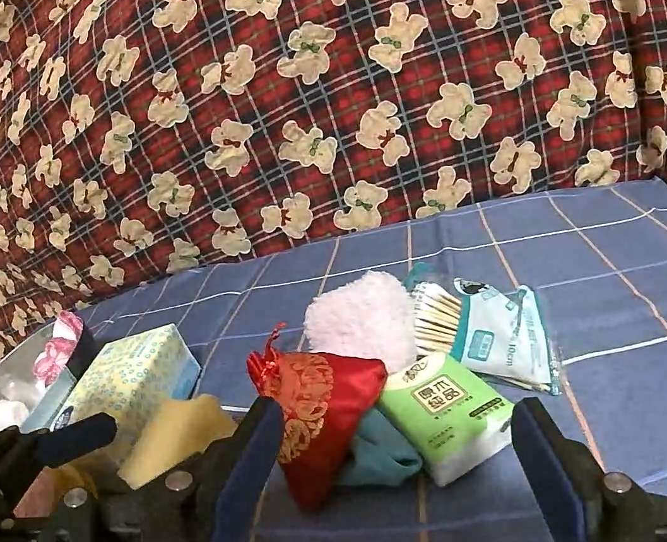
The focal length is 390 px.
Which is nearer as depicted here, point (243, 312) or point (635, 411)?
point (635, 411)

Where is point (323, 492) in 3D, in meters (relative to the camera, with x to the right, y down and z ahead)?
(-0.008, 0.106, 0.166)

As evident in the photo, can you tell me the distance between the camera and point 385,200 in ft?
1.56

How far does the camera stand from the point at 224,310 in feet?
1.34

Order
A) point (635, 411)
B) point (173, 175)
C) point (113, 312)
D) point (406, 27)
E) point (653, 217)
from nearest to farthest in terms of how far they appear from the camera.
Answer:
point (635, 411)
point (653, 217)
point (406, 27)
point (173, 175)
point (113, 312)

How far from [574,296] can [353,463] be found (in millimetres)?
202

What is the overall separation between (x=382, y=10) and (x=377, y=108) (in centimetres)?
12.1

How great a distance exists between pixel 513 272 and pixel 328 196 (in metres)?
0.26

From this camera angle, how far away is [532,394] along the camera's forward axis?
0.614 feet

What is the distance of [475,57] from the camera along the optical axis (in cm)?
37.0

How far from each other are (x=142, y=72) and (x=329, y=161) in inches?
10.79

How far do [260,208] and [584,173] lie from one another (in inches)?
16.62

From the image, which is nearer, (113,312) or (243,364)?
(243,364)

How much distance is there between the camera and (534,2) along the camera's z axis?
0.32m

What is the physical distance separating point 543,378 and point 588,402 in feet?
0.10

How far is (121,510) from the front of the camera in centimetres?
6.7

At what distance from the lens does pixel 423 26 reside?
0.37m

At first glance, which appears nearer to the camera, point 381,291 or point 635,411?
point 635,411

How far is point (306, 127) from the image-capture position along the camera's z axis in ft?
1.46

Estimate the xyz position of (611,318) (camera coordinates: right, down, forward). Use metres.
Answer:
(0.186, 0.030, 0.212)

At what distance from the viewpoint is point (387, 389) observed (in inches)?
7.65

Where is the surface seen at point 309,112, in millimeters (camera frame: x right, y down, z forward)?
(-33, -187, 433)

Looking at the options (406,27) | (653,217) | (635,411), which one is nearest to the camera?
(635,411)
